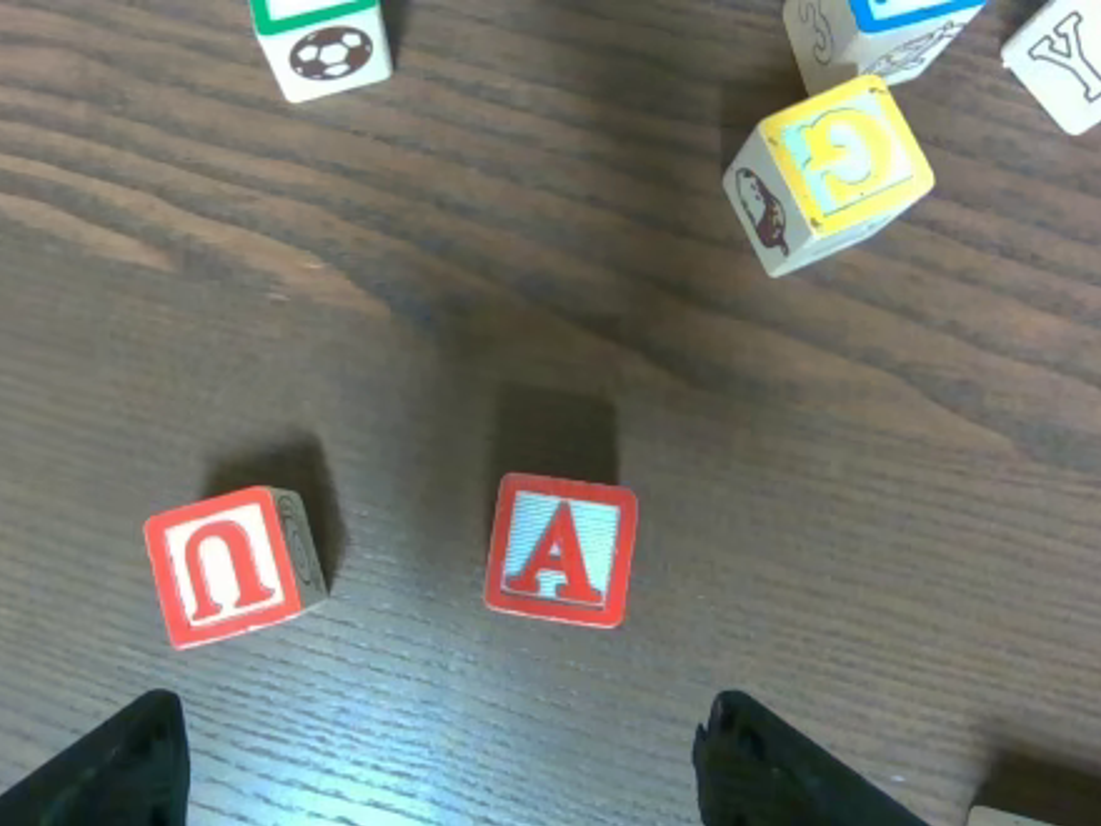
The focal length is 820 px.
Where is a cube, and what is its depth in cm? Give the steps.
Pixel: (238, 576)
Endpoints: (215, 500), (252, 629)
Size in the image = √((252 − 215)² + (629 − 500)²) = 134 px
Actual size ≈ 3.0 cm
Depth = focal length × actual size ÷ size in the image = 820 × 3.0 ÷ 134 = 18.4 cm
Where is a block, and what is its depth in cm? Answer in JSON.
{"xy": [827, 173], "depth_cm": 17.9}
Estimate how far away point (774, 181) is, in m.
0.184
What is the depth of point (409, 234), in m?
0.215
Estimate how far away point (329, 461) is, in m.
0.211
